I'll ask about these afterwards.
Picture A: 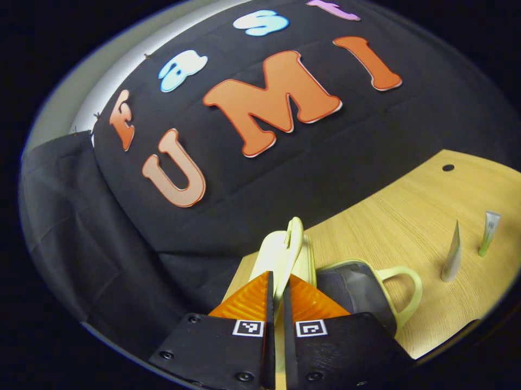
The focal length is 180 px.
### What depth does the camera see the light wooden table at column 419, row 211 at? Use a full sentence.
The light wooden table at column 419, row 211 has a depth from the camera of 14.3in.

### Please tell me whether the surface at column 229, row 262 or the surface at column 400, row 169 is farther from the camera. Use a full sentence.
In terms of distance to the camera, between the surface at column 229, row 262 and the surface at column 400, row 169 the larger belongs to the surface at column 229, row 262.

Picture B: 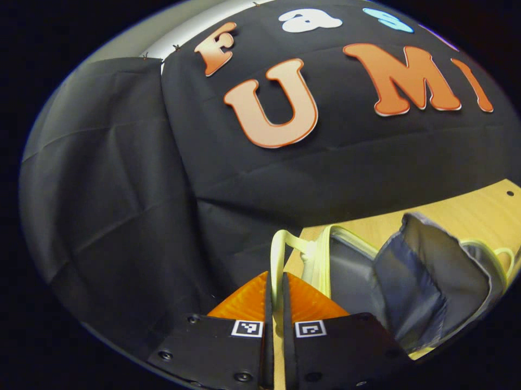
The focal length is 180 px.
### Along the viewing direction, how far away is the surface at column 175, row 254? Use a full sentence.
Seen from the camera, the surface at column 175, row 254 lies at a depth of 22.9in.

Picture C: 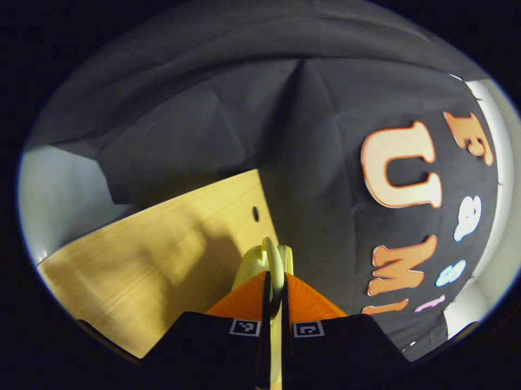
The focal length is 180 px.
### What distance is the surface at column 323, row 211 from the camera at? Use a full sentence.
The depth at the surface at column 323, row 211 is 22.0in.

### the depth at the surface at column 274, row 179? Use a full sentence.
In this image, the depth of the surface at column 274, row 179 is roughly 23.1in.

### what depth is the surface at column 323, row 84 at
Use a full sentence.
The range from the camera to the surface at column 323, row 84 is 15.0in.

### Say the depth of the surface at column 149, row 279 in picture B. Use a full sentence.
From the lens, the surface at column 149, row 279 in picture B is about 18.2in away.

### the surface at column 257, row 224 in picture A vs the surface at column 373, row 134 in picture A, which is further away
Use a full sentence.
Given the surface at column 257, row 224 in picture A and the surface at column 373, row 134 in picture A, the farther one from the lens is the surface at column 257, row 224 in picture A.

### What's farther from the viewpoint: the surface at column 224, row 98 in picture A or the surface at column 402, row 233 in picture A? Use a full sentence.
Looking at the surface at column 224, row 98 in picture A and the surface at column 402, row 233 in picture A, the one further back is the surface at column 224, row 98 in picture A.

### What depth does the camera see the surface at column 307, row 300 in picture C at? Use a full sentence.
Relative to the camera, the surface at column 307, row 300 in picture C sits at a depth of 3.4in.

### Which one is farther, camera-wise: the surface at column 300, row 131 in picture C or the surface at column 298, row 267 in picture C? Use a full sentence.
When the surface at column 300, row 131 in picture C and the surface at column 298, row 267 in picture C are compared by camera distance, the farther is the surface at column 298, row 267 in picture C.

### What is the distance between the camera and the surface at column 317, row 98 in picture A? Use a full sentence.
The distance from the camera to the surface at column 317, row 98 in picture A is 17.2in.

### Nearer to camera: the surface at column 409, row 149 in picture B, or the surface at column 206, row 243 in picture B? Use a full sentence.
Of the surface at column 409, row 149 in picture B and the surface at column 206, row 243 in picture B, the one in front from the camera's view is the surface at column 409, row 149 in picture B.

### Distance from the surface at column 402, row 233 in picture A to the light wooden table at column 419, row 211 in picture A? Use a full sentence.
Measured point to point, the light wooden table at column 419, row 211 in picture A and the surface at column 402, row 233 in picture A are 4.5in apart.

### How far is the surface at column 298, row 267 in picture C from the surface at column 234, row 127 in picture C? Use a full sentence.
From the surface at column 298, row 267 in picture C to the surface at column 234, row 127 in picture C it is 28.1in.

